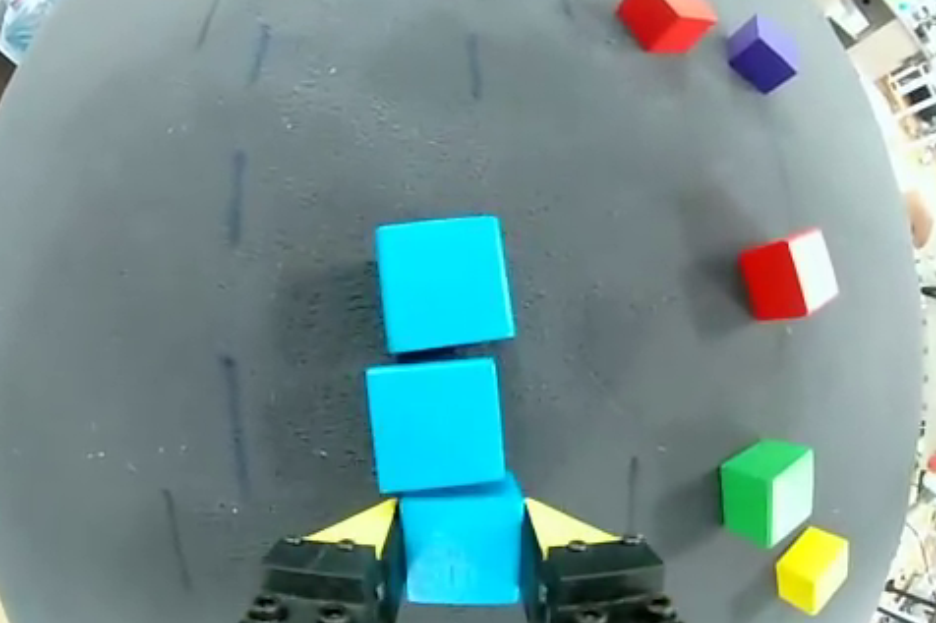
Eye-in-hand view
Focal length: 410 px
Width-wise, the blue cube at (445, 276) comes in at 3 cm.
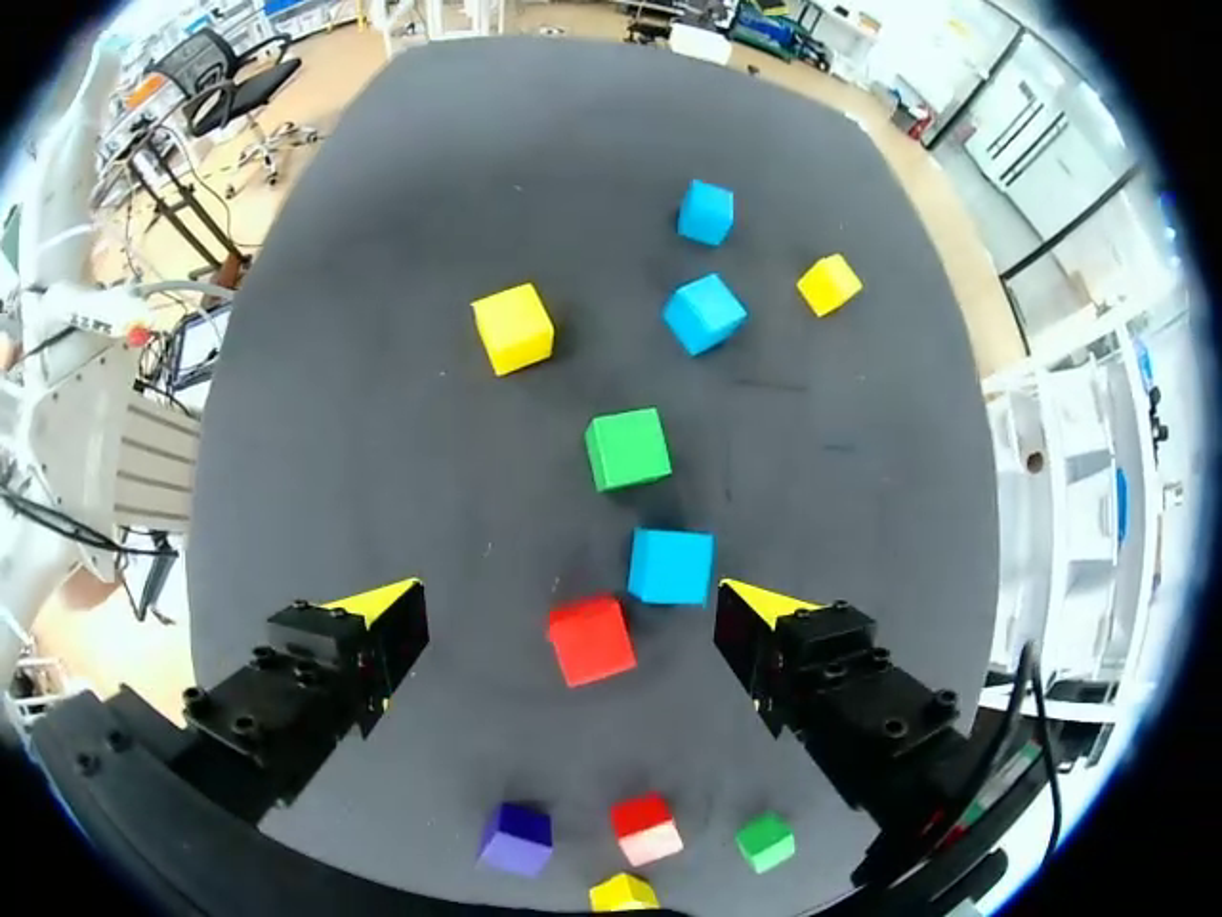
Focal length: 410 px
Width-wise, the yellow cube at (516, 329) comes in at 3 cm.
